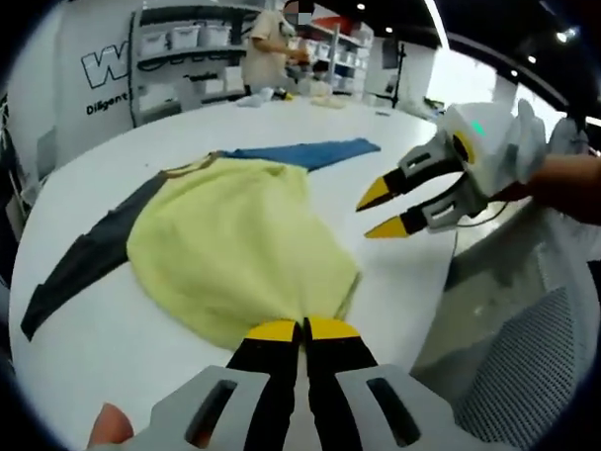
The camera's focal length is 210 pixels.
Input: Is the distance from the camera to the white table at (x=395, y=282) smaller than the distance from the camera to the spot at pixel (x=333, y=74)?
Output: yes
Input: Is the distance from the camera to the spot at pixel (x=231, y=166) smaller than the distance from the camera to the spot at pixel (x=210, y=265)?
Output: no
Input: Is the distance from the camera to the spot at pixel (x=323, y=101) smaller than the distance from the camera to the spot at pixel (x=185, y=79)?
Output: yes
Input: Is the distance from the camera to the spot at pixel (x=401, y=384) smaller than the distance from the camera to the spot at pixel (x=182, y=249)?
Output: yes
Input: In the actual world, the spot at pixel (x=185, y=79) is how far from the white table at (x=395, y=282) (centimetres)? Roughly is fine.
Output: 213
